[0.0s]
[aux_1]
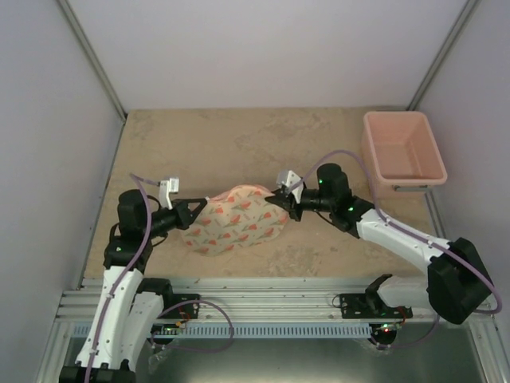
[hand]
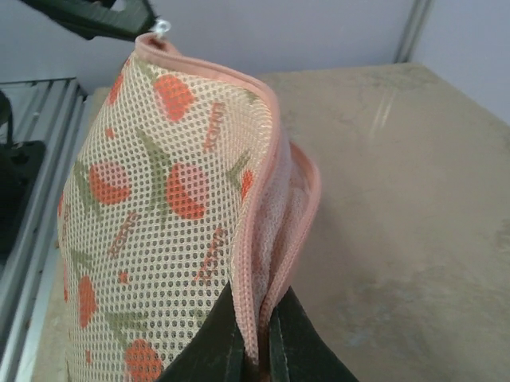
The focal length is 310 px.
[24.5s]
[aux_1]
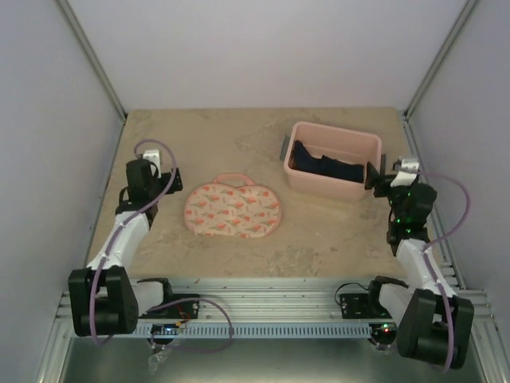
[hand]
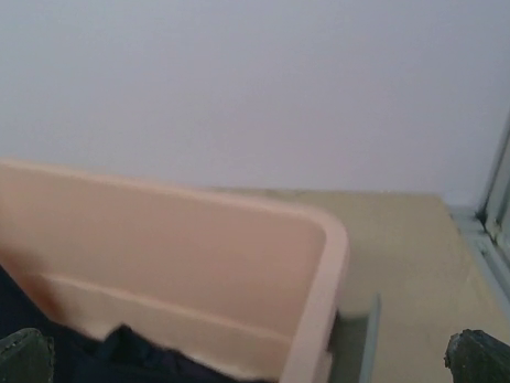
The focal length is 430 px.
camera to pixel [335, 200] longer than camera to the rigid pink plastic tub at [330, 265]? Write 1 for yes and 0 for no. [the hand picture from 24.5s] 1
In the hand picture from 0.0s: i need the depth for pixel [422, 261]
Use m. The distance from the camera to pixel [422, 261] is 0.339 m.
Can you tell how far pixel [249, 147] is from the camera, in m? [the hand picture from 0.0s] The photo places pixel [249, 147] at a depth of 0.117 m.
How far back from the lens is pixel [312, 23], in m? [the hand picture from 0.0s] Pixel [312, 23] sits 0.639 m from the camera.
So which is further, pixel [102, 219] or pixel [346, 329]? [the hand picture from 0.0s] Comparing how far pixel [102, 219] and pixel [346, 329] are from the camera, the farther is pixel [346, 329].
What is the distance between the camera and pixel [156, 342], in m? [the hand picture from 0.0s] Pixel [156, 342] has a depth from the camera of 0.107 m.
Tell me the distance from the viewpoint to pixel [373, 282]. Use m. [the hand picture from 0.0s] In camera coordinates, pixel [373, 282] has a depth of 0.318 m.
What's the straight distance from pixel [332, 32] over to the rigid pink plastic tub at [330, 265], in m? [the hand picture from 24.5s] A straight line from pixel [332, 32] to the rigid pink plastic tub at [330, 265] would be 0.330 m long.
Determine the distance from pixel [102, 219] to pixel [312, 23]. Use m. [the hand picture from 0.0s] The actual distance between pixel [102, 219] and pixel [312, 23] is close to 0.638 m.
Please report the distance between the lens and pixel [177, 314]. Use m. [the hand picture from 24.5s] Looking through the camera, pixel [177, 314] is about 0.326 m away.
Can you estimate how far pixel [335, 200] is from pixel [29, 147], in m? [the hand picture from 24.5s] The real-world distance between pixel [29, 147] and pixel [335, 200] is approximately 0.407 m.
